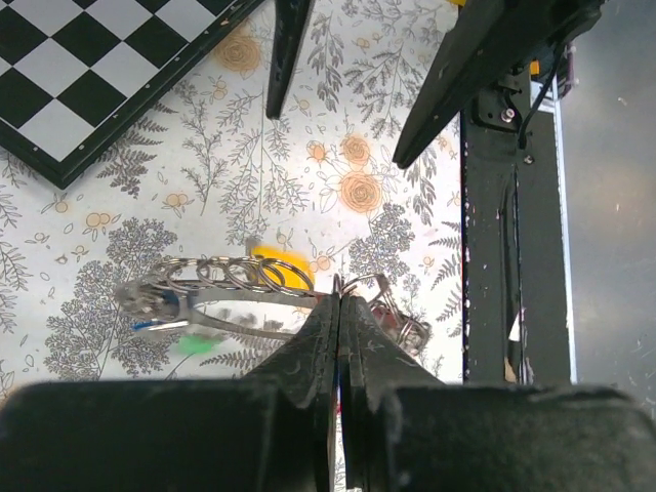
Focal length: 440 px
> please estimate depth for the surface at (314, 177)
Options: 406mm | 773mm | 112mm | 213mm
406mm
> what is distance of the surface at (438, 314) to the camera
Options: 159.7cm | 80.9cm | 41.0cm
41.0cm
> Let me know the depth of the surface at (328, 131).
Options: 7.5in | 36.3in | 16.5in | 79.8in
16.5in
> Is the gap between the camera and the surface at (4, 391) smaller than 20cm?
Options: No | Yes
No
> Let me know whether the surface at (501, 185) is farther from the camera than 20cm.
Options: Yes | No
Yes
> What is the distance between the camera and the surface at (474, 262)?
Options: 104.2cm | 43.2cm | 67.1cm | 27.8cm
43.2cm
